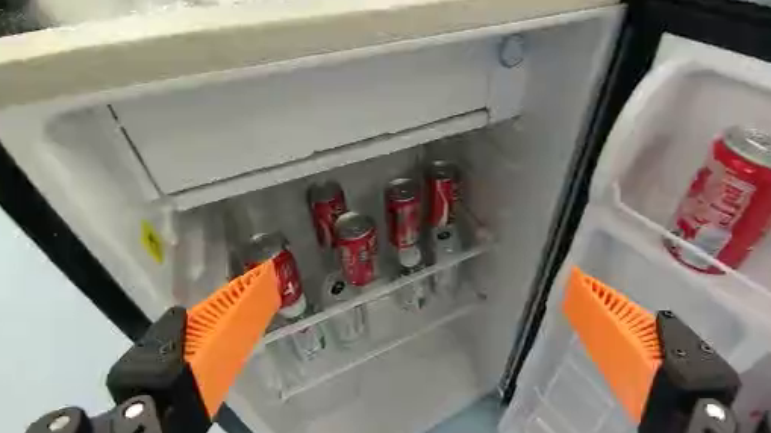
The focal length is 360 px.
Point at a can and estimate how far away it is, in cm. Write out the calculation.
Location: (356, 250)
Opposite edges: (335, 250), (376, 250)
Size in pixels = 376 - 335 = 41 px
Real size ≈ 5.5 cm
Depth = focal length * real size / size in pixels = 360 * 5.5 / 41 = 48.3 cm
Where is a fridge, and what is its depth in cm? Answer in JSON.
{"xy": [306, 29], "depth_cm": 20.3}
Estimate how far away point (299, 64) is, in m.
0.213
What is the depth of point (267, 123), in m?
0.307
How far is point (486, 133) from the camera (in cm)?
52.7
